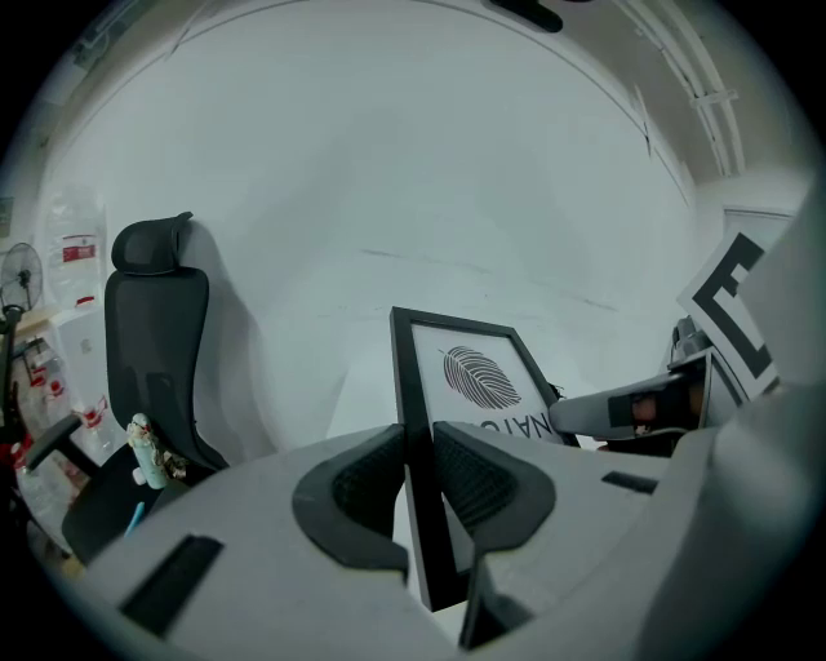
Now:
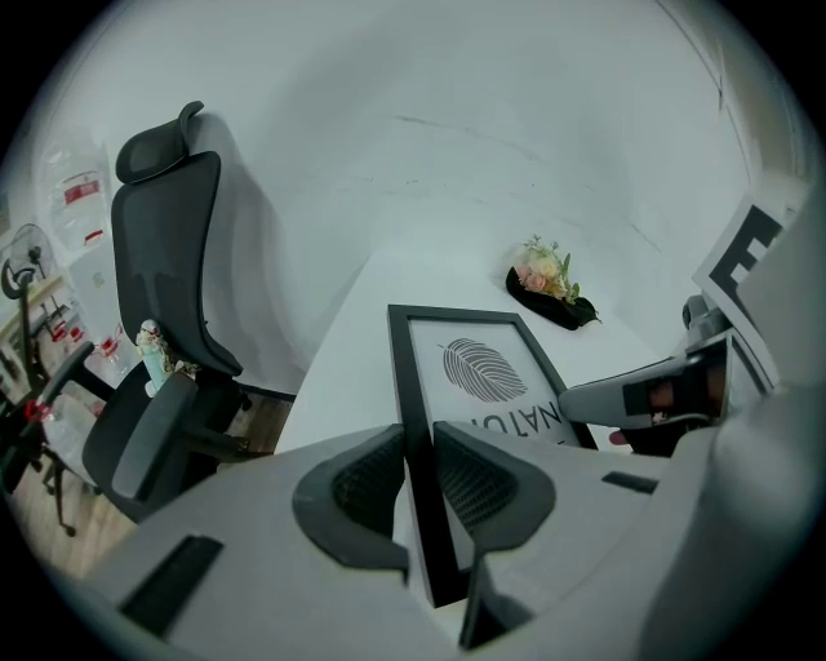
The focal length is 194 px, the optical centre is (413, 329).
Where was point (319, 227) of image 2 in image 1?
[300, 347]
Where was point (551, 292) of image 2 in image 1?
hidden
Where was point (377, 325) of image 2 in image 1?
hidden
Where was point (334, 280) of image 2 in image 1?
[316, 391]
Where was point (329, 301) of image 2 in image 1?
[312, 408]
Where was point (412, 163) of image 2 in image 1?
[378, 291]
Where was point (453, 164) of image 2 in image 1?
[414, 289]
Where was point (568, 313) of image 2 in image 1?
hidden
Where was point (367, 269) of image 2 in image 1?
[345, 392]
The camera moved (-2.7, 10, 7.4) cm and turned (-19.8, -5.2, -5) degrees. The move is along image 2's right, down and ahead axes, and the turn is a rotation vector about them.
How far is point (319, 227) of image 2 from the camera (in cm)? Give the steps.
In image 1: (300, 347)
Lens distortion: too large to triangulate
Estimated depth: about 41.5 cm
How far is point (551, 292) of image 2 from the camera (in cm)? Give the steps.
In image 1: hidden, so can't triangulate
Estimated depth: about 39.7 cm
